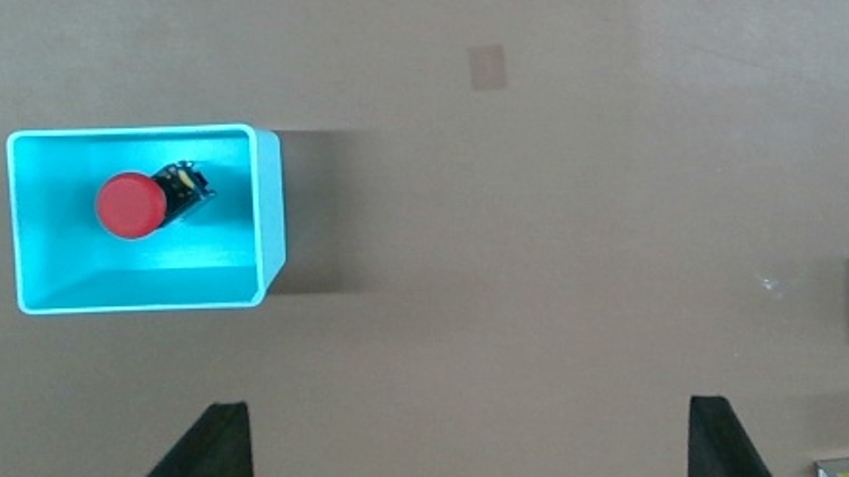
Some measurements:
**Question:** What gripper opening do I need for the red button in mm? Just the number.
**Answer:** 38

